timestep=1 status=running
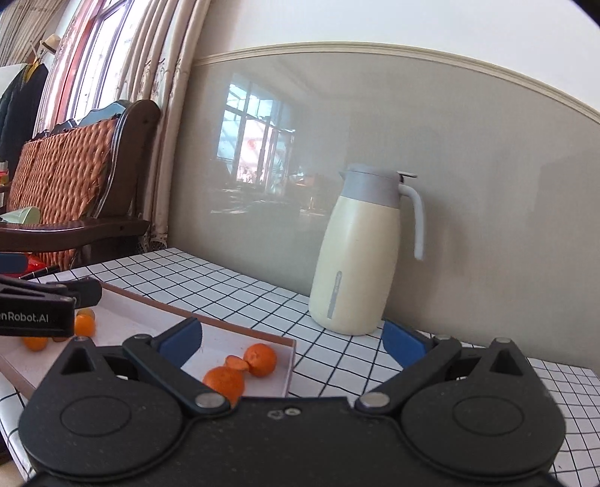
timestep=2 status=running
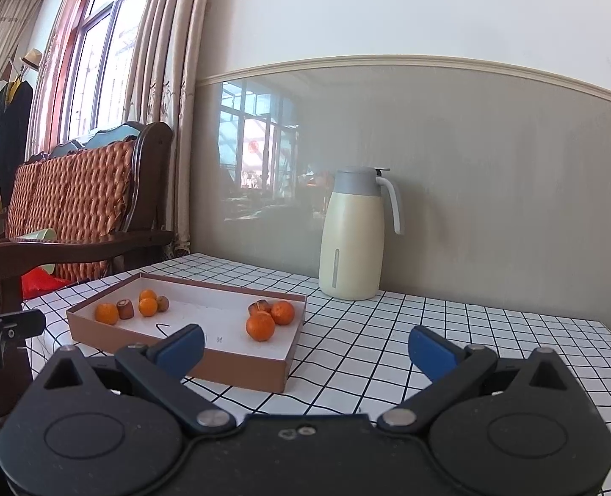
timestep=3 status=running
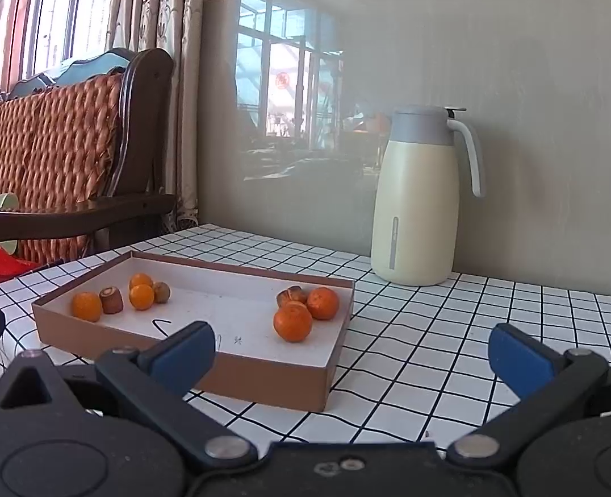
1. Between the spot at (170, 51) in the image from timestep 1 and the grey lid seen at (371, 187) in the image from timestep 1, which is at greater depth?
the spot at (170, 51) in the image from timestep 1
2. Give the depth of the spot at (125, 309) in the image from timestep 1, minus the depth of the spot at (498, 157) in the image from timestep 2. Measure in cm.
-24.4 centimeters
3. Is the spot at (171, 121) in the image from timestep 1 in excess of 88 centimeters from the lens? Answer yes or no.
no
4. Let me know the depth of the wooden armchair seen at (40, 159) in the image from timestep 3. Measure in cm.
100.8 centimeters
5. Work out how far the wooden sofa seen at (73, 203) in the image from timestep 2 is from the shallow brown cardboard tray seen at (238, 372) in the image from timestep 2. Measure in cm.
103.5 centimeters
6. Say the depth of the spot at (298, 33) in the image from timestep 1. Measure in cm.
53.6 centimeters
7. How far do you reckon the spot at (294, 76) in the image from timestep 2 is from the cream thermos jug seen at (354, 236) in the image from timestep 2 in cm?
47.8 centimeters
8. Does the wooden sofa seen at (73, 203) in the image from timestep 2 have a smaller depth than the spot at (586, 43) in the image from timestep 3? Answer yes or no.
no
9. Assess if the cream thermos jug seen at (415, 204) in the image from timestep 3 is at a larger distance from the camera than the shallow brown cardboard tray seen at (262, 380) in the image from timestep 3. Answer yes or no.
yes
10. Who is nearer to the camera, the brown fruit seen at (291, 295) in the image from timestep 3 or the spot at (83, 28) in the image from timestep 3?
the brown fruit seen at (291, 295) in the image from timestep 3
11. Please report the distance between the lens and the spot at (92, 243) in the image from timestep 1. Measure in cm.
53.1 centimeters
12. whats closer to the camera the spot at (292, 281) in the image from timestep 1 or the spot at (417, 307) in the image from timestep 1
the spot at (417, 307) in the image from timestep 1
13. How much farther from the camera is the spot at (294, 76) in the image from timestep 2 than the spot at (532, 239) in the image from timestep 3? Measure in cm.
11.9 centimeters
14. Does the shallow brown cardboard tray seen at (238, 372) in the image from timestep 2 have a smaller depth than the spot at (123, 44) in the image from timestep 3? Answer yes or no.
yes
